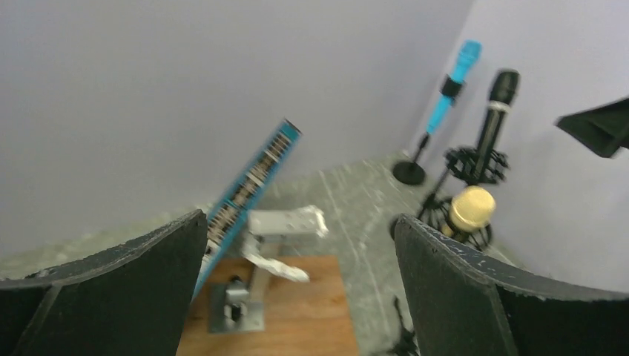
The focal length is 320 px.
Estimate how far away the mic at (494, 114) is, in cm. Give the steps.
Physical size ≈ 20.0 cm
Endpoints: (472, 176), (511, 69)
Size in pixels = sqrt((511 - 472)^2 + (176 - 69)^2) = 114 px
Depth = focal length * physical size / size in pixels = 320 * 20.0 / 114 = 56.1 cm
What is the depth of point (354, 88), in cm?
81.0
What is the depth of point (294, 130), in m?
0.62
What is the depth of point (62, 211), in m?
0.63
